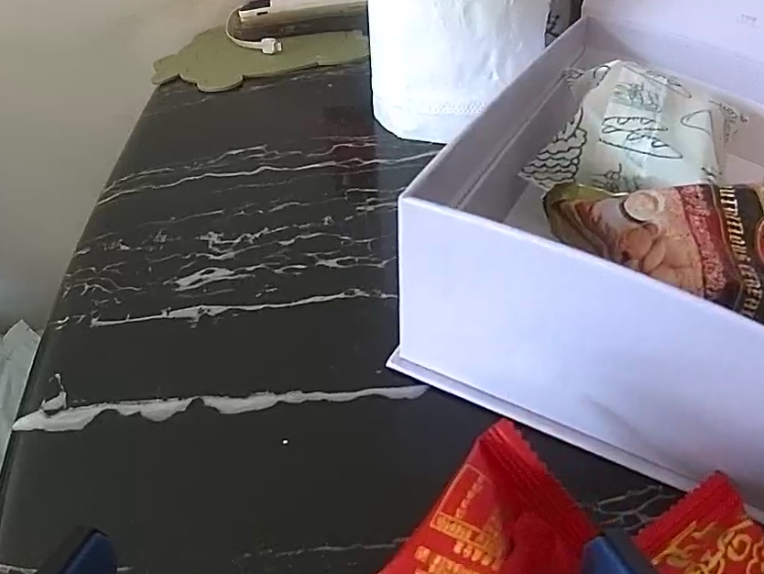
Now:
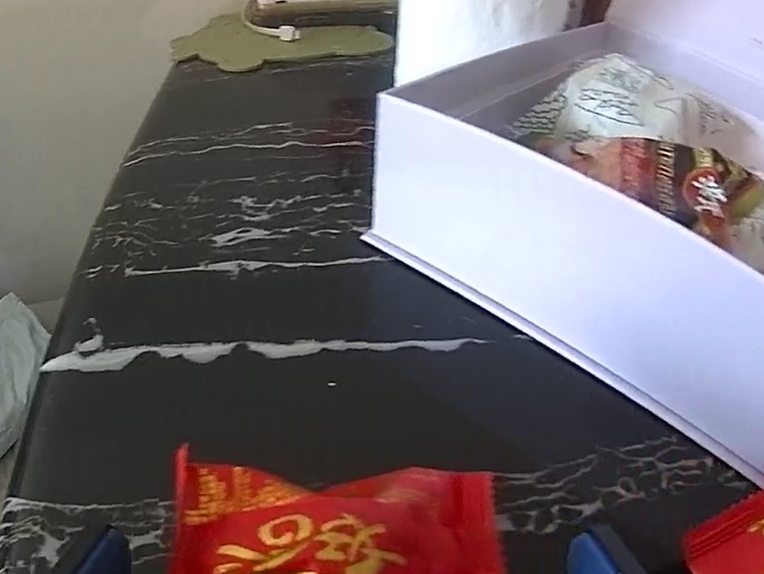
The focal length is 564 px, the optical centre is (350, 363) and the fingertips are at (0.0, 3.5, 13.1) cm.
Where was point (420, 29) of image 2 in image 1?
[388, 36]
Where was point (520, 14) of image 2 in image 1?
[494, 11]
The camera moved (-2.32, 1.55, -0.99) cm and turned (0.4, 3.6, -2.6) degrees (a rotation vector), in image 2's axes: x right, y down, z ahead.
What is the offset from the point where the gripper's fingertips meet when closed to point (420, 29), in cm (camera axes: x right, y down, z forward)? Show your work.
Match in image 1: (388, 36)
Lens distortion: large, but it has little effect on this depth
Corrected for the turn = (388, 36) rotated by (-0.4, -3.6, 2.6) degrees = (367, 43)
Disparity in x = 367 - 420 = -53 px
Pixels from centre = 367 - 350 = 17 px
Depth = (focal length * move right - pixels from centre * move ahead) / disparity = (564 * (-2.32) - 17 * (-0.99)) / (-53) = (-1308.48 - (-16.83)) / (-53) = -1291.65 / (-53) = 24.4 cm
Right of the camera ~ 3.4 cm
Down from the camera ~ -16.6 cm
Offset = (right, down, depth) - fingertips = (3.4, -16.6, 24.4) - (0.0, 3.5, 13.1) = (3.4, -20.1, 11.3) cm
If I closed now, would that point be between the fingertips? no
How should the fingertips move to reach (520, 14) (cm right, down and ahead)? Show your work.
Match in image 1: (494, 11)
Lens distortion: too large to triangulate
Depth ~ 21.8 cm
Right of the camera ~ 7.9 cm
Down from the camera ~ -16.3 cm
Offset = (right, down, depth) - fingertips = (7.9, -16.3, 21.8) - (0.0, 3.5, 13.1) = (7.9, -19.8, 8.7) cm
If I closed now, would that point be between the fingertips? no
